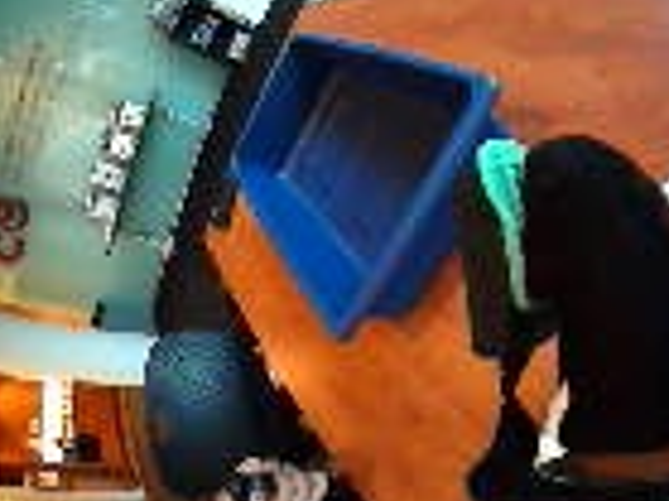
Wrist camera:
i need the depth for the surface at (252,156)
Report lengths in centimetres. Its depth is about 56.3 centimetres.
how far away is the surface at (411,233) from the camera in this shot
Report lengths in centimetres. Looks like 25.5 centimetres.
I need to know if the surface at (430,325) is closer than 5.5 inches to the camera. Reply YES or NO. NO
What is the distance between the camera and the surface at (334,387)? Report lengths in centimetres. 40.6 centimetres from the camera.
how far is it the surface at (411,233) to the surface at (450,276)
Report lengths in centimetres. Straight line: 8.7 centimetres.
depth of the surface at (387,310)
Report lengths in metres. Roughly 0.321 metres from the viewpoint.
